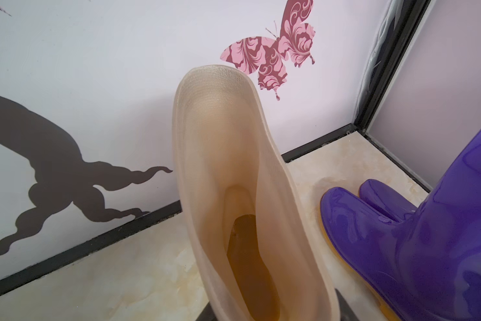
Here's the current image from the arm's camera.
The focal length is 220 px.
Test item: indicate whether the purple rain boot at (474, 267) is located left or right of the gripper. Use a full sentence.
To center on the purple rain boot at (474, 267), the arm must translate right.
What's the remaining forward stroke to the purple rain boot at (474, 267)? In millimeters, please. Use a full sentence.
The forward distance from the fingertips along the approach axis to the purple rain boot at (474, 267) is 80 millimeters.
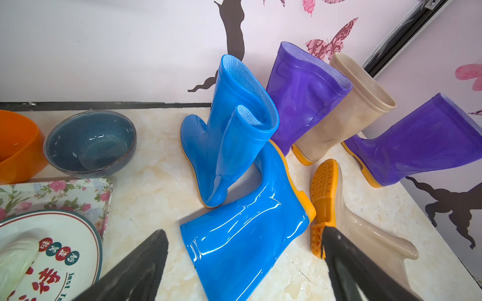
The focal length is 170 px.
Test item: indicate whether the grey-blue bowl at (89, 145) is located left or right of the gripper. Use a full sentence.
To center on the grey-blue bowl, the arm must translate left.
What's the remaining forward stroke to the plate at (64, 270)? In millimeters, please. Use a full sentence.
The forward distance from the fingertips along the approach axis to the plate at (64, 270) is 89 millimeters.
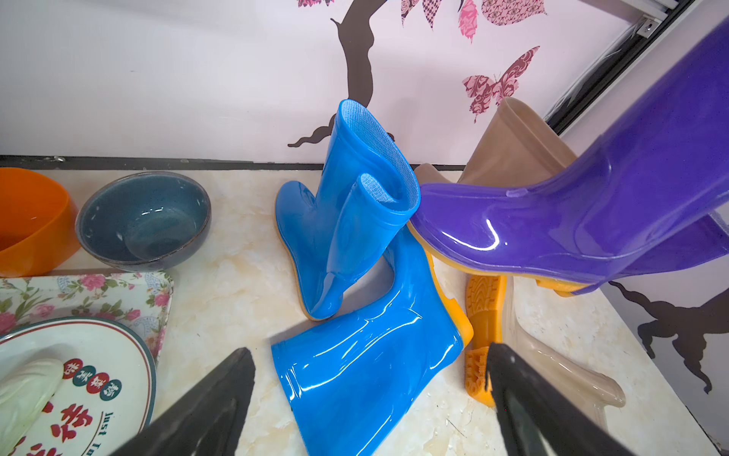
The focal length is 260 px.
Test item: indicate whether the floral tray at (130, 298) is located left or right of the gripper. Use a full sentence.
To center on the floral tray at (130, 298), the arm must translate left.
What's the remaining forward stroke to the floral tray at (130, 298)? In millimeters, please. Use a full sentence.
The forward distance from the fingertips along the approach axis to the floral tray at (130, 298) is 189 millimeters.
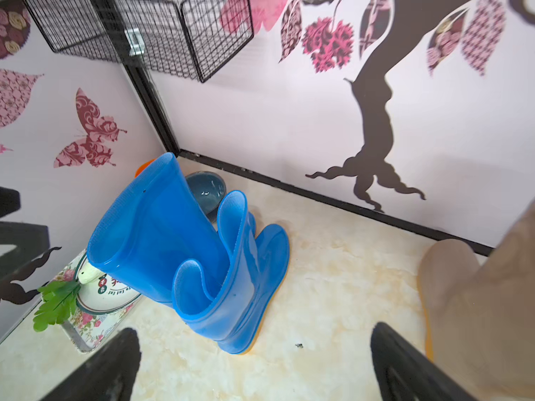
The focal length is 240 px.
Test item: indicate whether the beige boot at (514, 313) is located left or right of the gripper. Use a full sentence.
To center on the beige boot at (514, 313), the arm must translate right.
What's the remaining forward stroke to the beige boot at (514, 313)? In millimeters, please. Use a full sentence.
The forward distance from the fingertips along the approach axis to the beige boot at (514, 313) is 88 millimeters.
